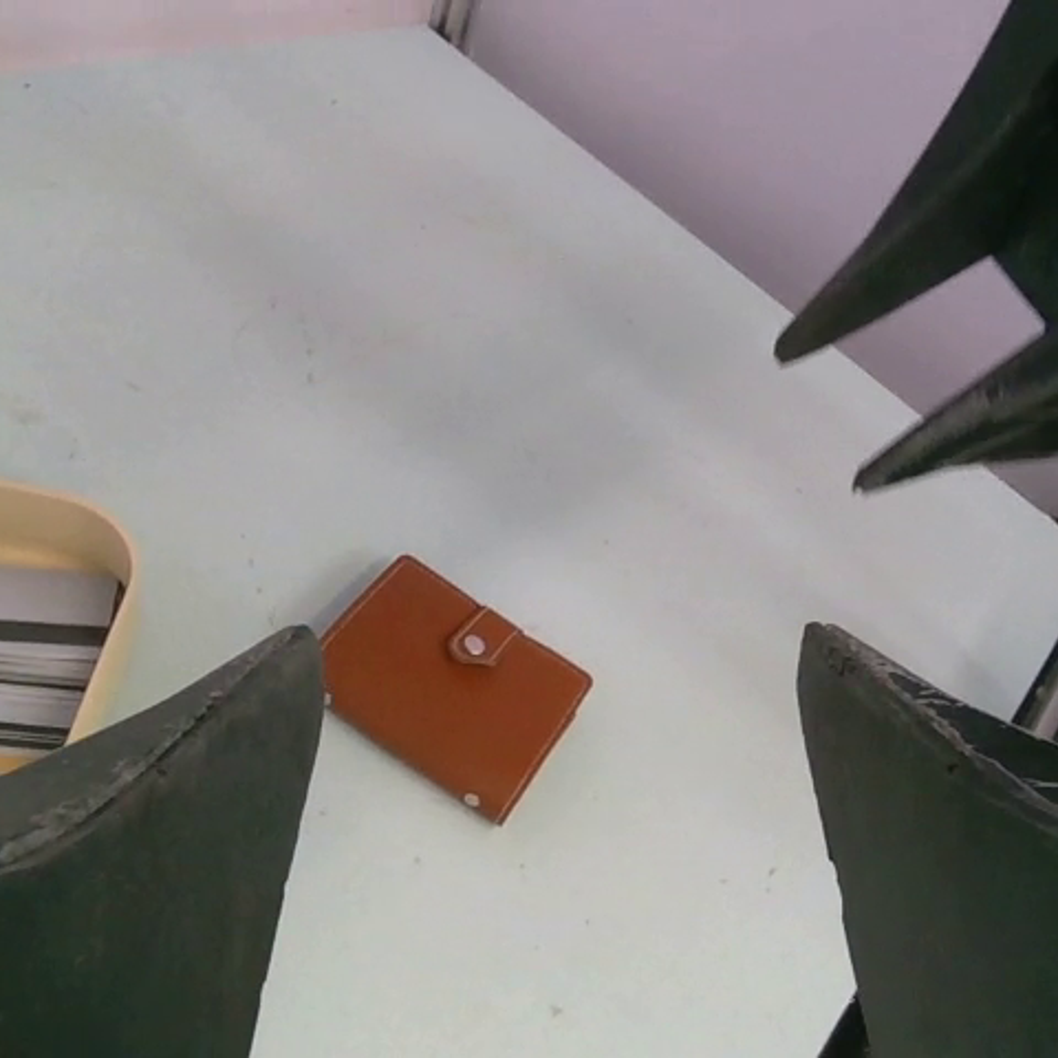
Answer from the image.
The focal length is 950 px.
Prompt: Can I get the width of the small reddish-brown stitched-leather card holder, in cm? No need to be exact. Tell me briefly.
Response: 10 centimeters

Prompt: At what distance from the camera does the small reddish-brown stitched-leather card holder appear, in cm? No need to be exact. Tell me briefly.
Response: Somewhere near 40 centimeters.

